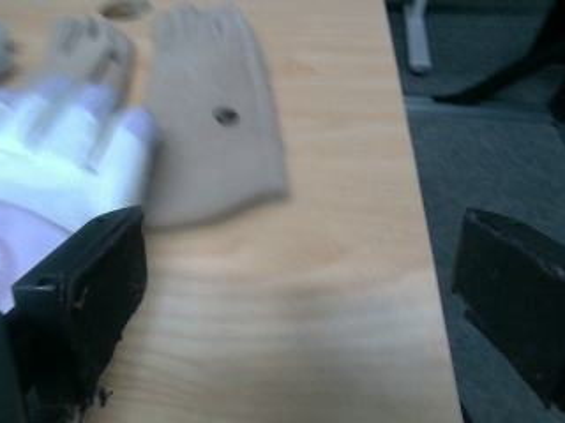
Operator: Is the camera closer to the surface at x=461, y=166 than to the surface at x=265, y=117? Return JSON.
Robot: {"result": false}
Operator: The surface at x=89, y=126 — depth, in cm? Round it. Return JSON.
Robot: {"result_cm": 19}
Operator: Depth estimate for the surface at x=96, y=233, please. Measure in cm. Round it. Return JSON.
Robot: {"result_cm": 8}
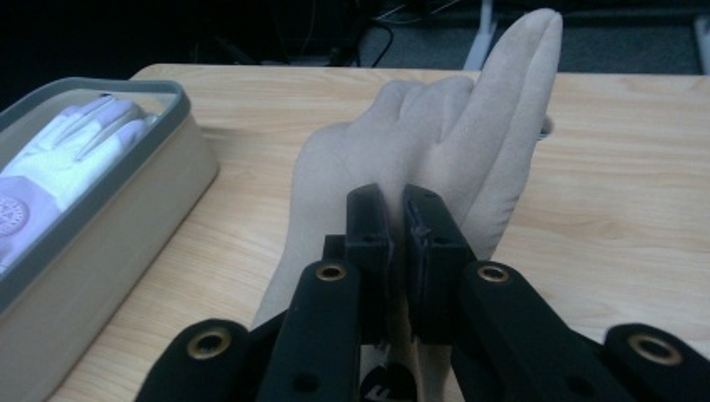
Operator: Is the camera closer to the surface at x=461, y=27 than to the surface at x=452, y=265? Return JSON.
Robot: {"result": false}
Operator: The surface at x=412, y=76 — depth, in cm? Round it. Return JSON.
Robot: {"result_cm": 41}
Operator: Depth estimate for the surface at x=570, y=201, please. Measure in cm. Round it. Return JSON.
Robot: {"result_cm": 27}
